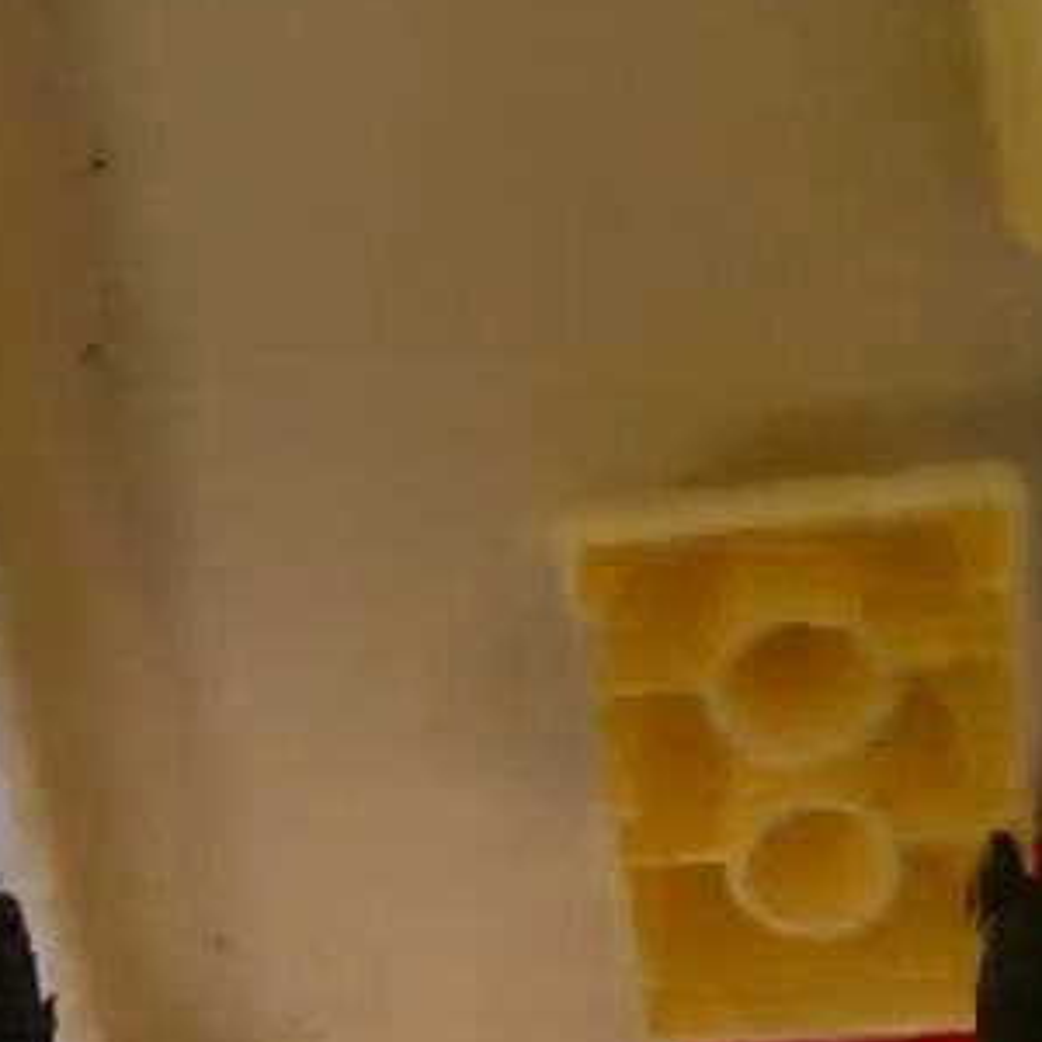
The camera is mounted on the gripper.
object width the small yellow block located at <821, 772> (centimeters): 3.2
